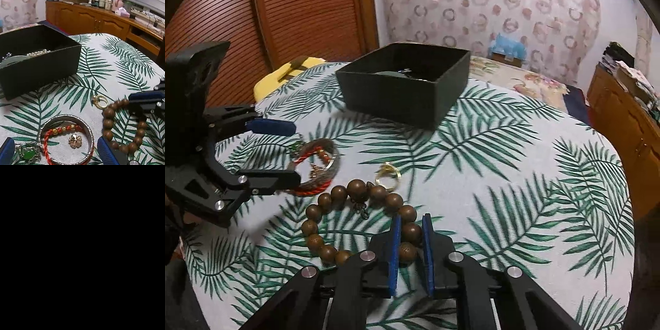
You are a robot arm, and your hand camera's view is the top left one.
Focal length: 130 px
In this image, which is closer: the black jewelry box located at 33,57 or the wooden cabinet located at 98,20? The black jewelry box.
Who's farther from the camera here, the spot at 133,161 or the spot at 139,124? The spot at 139,124.
The spot at 66,158 — depth? 116 mm.
Please tell me the depth of the spot at 142,143 as seen from the camera. 147 mm.
The spot at 92,116 or the spot at 68,158, which one's closer? The spot at 68,158.
